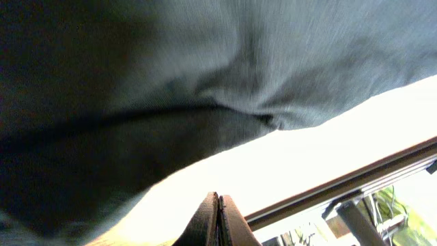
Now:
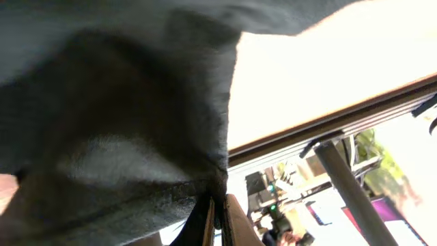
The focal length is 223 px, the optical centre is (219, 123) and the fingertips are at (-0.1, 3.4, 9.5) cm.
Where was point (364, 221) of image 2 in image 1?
out of view
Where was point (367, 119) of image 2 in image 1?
[384, 178]
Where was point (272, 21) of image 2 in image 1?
[301, 120]
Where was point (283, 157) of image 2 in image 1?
[305, 219]
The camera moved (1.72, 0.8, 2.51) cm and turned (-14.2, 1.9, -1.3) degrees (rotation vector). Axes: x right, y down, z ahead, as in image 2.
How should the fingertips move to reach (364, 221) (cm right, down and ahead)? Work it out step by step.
In image 1: out of view, so can't triangulate
Depth by eye ~ 22.8 cm
Right of the camera ~ 15.1 cm
Down from the camera ~ 10.2 cm
From the fingertips = (right, down, depth) - fingertips = (15.1, 10.2, 22.8) - (-0.1, 3.4, 9.5) = (15.2, 6.8, 13.3) cm
Between the fingers? no
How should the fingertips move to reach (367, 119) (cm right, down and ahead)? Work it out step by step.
In image 1: (384, 178)
Lens distortion: small
Without the rotation = (384, 178) rotated by (14.2, -1.9, 1.3) degrees = (367, 124)
Shift in y = 124 - 119 = 5 px, too small to triangulate
Depth by eye ~ 26.2 cm
Right of the camera ~ 17.7 cm
Down from the camera ~ -0.5 cm
From the fingertips = (right, down, depth) - fingertips = (17.7, -0.5, 26.2) - (-0.1, 3.4, 9.5) = (17.8, -3.9, 16.7) cm
Between the fingers? no
